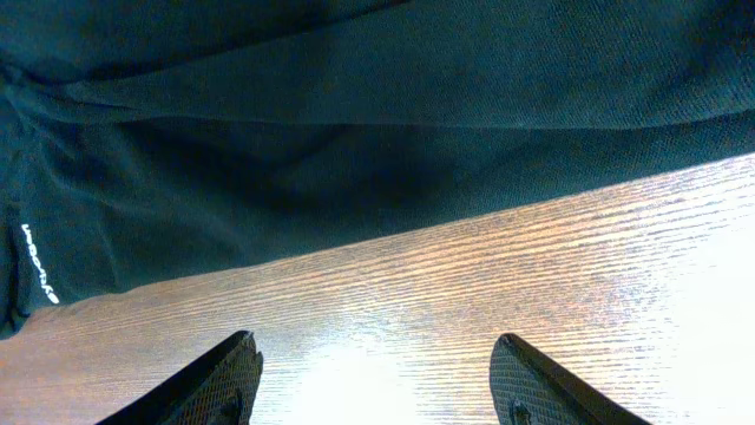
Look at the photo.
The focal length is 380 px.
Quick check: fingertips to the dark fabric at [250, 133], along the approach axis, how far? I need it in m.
0.124 m
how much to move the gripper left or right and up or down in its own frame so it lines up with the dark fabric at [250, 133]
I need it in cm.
left: 6.5 cm, up: 2.5 cm
